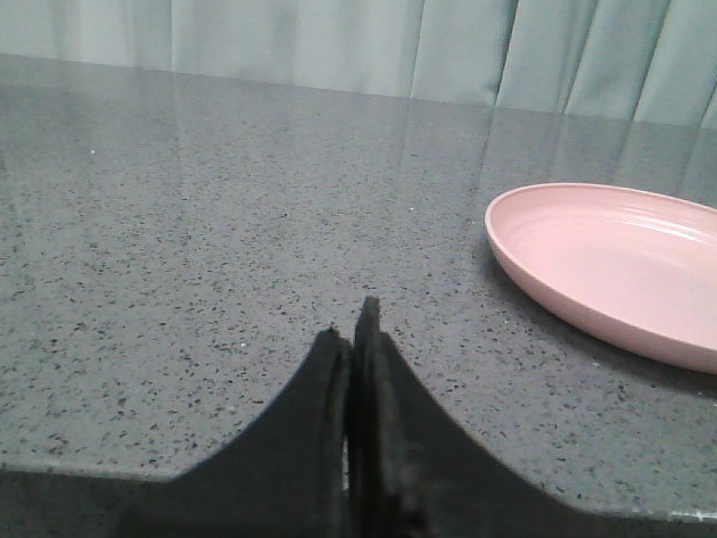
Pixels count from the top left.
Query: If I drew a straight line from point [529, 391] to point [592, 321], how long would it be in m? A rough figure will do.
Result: 0.05 m
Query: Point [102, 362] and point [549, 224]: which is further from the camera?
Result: Point [549, 224]
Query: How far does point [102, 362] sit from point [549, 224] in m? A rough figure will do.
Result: 0.29 m
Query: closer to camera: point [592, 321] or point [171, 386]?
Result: Point [171, 386]
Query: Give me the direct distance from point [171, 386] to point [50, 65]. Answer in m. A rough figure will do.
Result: 0.64 m
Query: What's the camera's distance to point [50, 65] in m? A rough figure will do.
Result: 0.70 m
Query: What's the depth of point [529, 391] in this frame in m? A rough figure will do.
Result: 0.24 m
